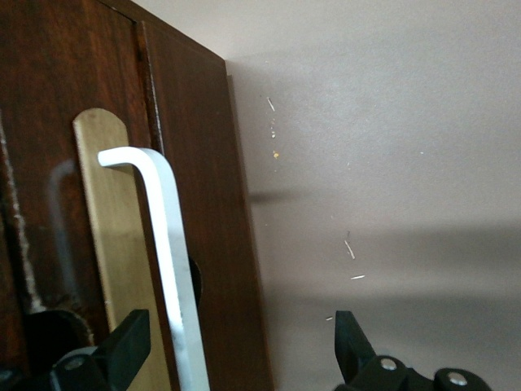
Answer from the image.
Prompt: Relative to the TCP, is the smooth white U-shaped bar handle at (155, 169) off to the right?
A: No B: Yes
Response: A: No

